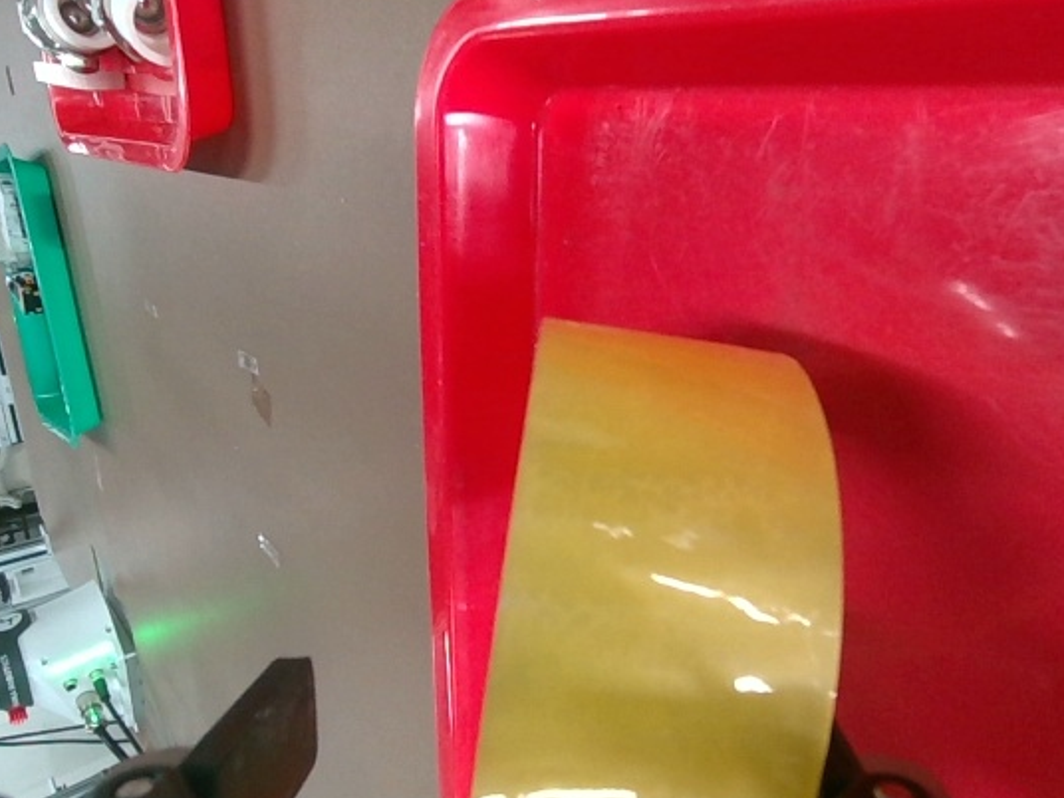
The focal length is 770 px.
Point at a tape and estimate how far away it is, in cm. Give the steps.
Position in the image: (652, 600)
Edge pixels: (501, 596), (840, 641)
Size in the image = sqrt((840 - 501)**2 + (641 - 596)**2) = 342 px
Physical size ~ 5.0 cm
Depth = focal length * physical size / size in the image = 770 * 5.0 / 342 = 11.3 cm
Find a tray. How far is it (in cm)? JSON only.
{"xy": [949, 320], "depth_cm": 15.5}
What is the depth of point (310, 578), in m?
0.47
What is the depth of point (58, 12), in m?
0.47
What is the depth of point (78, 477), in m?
1.09
